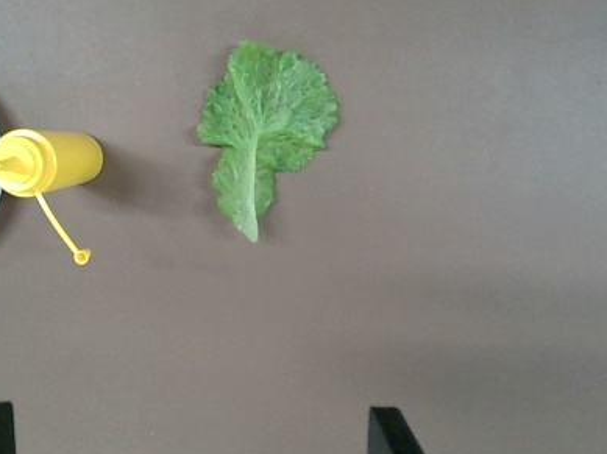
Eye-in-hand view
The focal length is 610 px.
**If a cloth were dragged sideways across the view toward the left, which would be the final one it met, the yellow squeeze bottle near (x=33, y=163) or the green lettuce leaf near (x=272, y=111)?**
The yellow squeeze bottle

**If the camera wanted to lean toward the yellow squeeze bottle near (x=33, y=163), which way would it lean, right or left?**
Left

